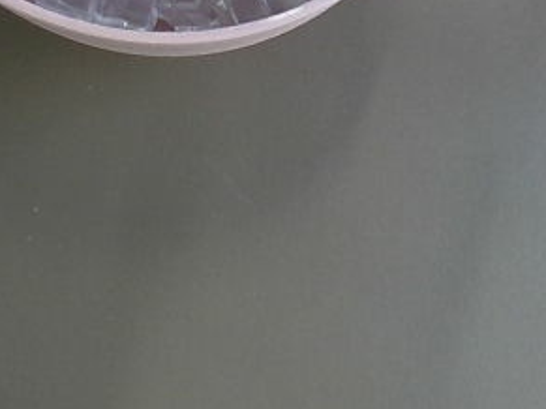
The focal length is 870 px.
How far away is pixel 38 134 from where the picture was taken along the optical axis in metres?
0.34

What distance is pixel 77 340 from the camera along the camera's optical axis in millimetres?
334

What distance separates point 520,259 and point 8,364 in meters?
0.21

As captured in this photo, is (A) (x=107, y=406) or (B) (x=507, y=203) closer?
(A) (x=107, y=406)

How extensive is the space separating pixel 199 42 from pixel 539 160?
0.17m

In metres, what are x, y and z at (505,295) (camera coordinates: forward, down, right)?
(0.351, 0.037, 0.094)

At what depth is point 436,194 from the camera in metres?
0.35

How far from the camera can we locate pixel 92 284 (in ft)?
1.10

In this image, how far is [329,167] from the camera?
0.35 m

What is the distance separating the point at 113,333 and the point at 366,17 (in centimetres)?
16.4

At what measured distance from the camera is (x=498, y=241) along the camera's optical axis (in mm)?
354

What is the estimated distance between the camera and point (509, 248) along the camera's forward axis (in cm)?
35.4

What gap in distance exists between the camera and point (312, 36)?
35.7cm

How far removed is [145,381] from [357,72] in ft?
0.49

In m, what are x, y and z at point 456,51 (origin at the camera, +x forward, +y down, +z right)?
(0.362, -0.063, 0.076)

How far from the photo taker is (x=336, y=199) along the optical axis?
1.148 feet

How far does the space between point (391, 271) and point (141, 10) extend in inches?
5.55

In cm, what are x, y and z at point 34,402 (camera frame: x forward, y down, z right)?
(32.9, 7.6, -9.1)

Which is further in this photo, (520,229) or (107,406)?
(520,229)

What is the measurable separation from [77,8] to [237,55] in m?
0.08
